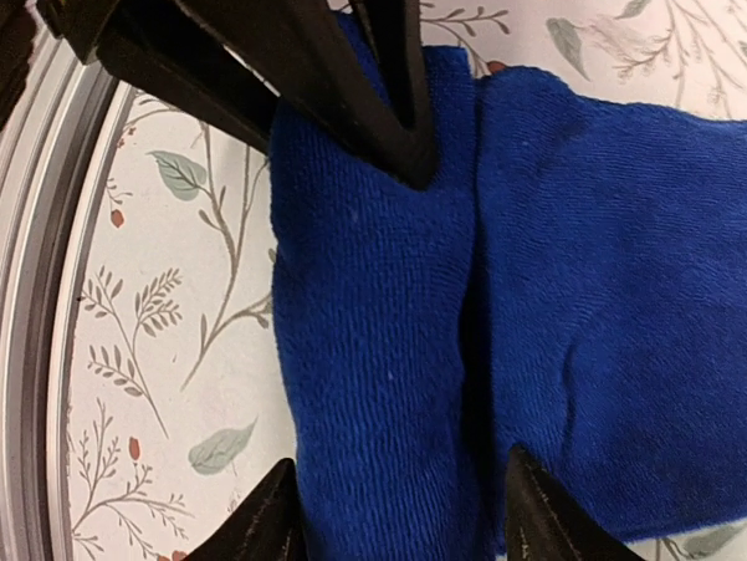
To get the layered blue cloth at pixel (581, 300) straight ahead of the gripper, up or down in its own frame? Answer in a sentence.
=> In the tool frame, pointing straight at the layered blue cloth at pixel (581, 300) requires the gripper to move up.
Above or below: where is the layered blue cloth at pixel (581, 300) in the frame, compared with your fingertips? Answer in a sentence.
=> In the frame, the layered blue cloth at pixel (581, 300) is above the fingertips.
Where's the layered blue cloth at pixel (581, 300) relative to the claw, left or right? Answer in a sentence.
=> Relative to my fingers, the layered blue cloth at pixel (581, 300) is on my right.
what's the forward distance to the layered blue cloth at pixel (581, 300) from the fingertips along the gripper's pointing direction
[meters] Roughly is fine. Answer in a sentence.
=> Only counting the approach direction, the layered blue cloth at pixel (581, 300) is forward of the fingertip plane by 0.03 m.
